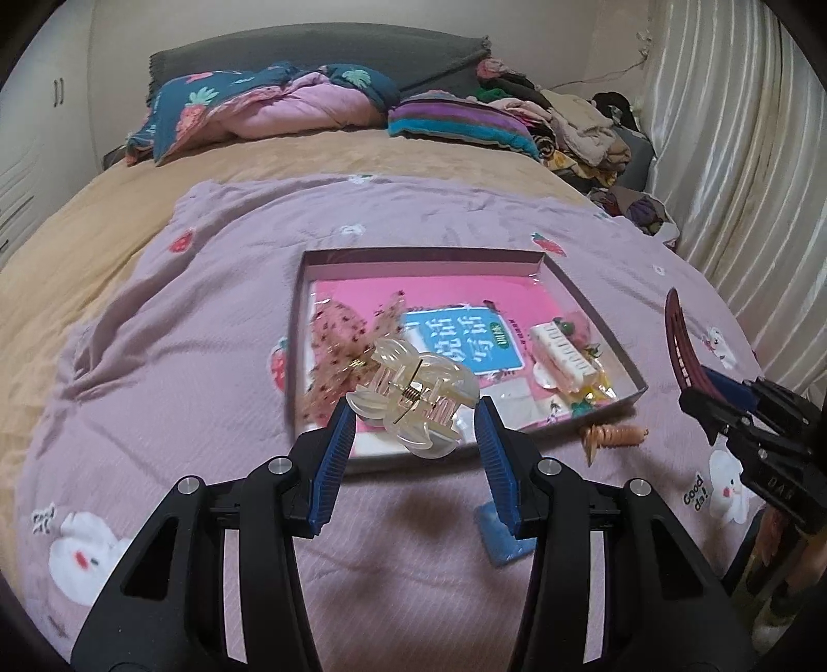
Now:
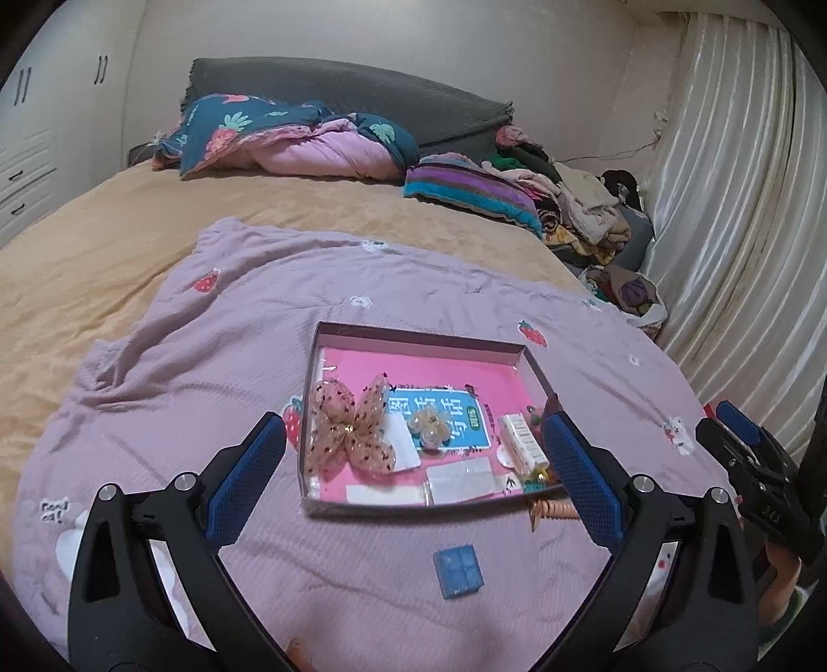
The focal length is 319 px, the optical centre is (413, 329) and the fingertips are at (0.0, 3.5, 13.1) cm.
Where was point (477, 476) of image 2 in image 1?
[515, 402]
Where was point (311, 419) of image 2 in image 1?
[306, 358]
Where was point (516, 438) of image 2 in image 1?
[553, 349]
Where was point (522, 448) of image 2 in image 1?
[564, 360]
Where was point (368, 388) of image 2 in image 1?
[381, 311]
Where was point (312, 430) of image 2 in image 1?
[310, 370]
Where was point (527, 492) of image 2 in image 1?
[577, 417]
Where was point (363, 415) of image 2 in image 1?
[373, 345]
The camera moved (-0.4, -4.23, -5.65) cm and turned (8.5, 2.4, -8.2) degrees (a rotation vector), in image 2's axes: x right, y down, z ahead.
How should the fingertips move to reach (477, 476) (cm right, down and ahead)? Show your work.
Same point in image 1: (515, 402)
Lens distortion: too large to triangulate
Depth by eye ≈ 28.5 cm
Right of the camera ≈ 6.3 cm
Down from the camera ≈ 14.4 cm
From the fingertips = (right, down, depth) − fingertips = (6.3, 14.4, 28.5) − (0.0, 3.5, 13.1) = (6.3, 10.9, 15.4) cm
Would closing now pinch that exact spot? no
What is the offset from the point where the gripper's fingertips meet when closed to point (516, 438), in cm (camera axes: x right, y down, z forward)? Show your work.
Same point in image 1: (553, 349)
Lens distortion: too large to triangulate
Depth by eye ≈ 31.2 cm
Right of the camera ≈ 10.9 cm
Down from the camera ≈ 11.5 cm
From the fingertips = (right, down, depth) − fingertips = (10.9, 11.5, 31.2) − (0.0, 3.5, 13.1) = (10.9, 8.0, 18.1) cm
Would closing now pinch that exact spot? no
